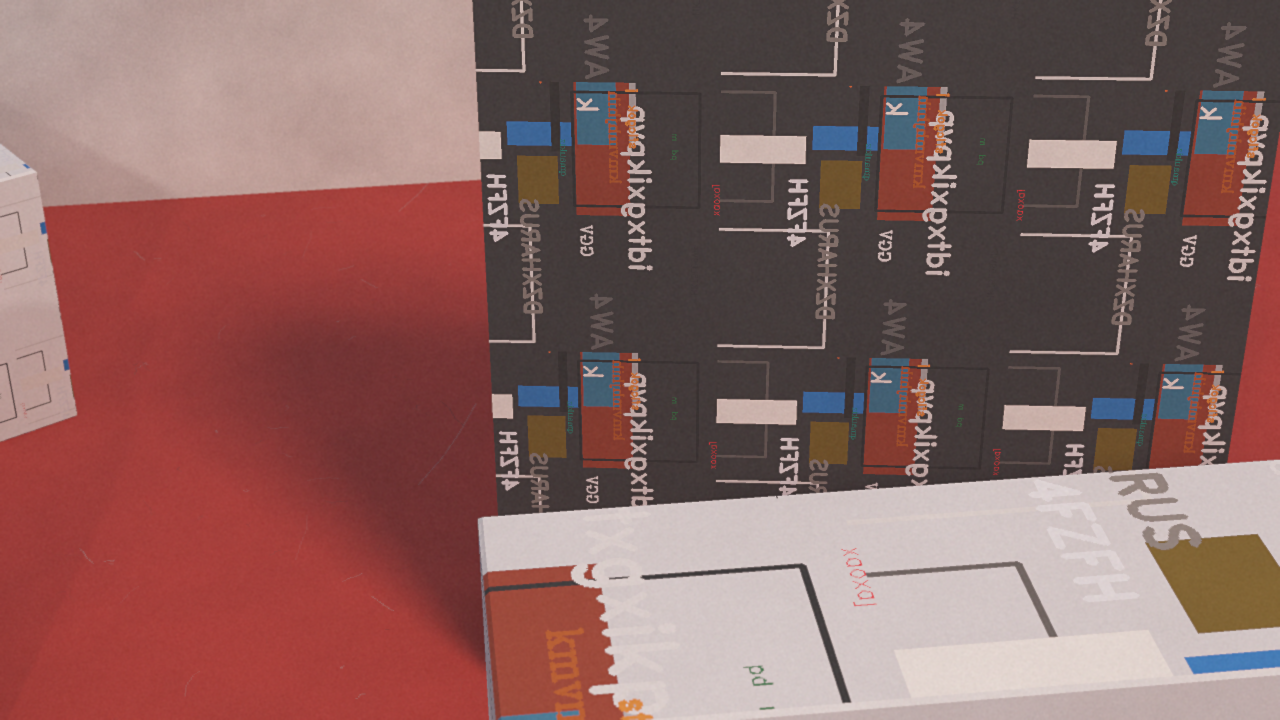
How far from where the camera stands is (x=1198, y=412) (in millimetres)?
564

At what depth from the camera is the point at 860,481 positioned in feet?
1.906

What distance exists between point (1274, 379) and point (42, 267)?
0.463 meters

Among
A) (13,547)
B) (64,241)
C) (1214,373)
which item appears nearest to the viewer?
(1214,373)

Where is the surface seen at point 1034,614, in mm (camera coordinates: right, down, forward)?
(62, 40, 320)

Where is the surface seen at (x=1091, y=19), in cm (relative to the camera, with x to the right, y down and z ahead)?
(11.2, -8.5, 51.0)

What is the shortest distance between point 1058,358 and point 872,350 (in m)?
0.051

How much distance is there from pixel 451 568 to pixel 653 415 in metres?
0.137

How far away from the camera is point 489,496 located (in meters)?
0.719

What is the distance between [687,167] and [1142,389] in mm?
141

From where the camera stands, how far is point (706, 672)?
1.012 feet

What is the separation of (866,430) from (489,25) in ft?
0.509

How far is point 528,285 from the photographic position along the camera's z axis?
1.823 ft

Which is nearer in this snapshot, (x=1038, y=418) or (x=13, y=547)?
(x=1038, y=418)

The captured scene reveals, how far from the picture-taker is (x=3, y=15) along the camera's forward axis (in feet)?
2.903

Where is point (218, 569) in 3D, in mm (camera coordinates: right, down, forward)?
(-140, 70, 682)

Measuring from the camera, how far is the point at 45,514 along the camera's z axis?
0.711 meters

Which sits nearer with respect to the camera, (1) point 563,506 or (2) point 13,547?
(1) point 563,506

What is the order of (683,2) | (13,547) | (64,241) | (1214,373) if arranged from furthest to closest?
(64,241)
(13,547)
(1214,373)
(683,2)

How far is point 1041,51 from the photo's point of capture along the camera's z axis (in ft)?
1.690

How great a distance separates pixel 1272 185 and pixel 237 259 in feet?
1.538

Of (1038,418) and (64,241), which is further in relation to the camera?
(64,241)

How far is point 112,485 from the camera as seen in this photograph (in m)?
0.727
